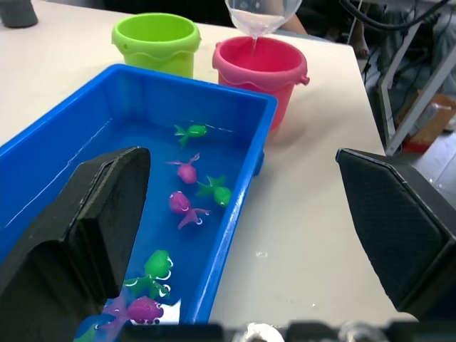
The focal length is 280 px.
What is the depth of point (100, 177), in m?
0.07
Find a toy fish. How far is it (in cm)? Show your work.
Location: (179, 203)
Endpoints: (169, 202), (200, 224)
Apparent size = sqrt((200 - 169)**2 + (224 - 202)**2) = 38 px
Actual size ~ 3.5 cm
Distance from the camera = focal length * actual size / apparent size = 280 * 3.5 / 38 = 25.8 cm
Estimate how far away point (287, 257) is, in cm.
25.6
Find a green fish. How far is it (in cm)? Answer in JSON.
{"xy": [195, 131], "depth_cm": 33.4}
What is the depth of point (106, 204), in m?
0.06
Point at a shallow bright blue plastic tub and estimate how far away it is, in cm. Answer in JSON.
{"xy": [130, 106], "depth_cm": 35.2}
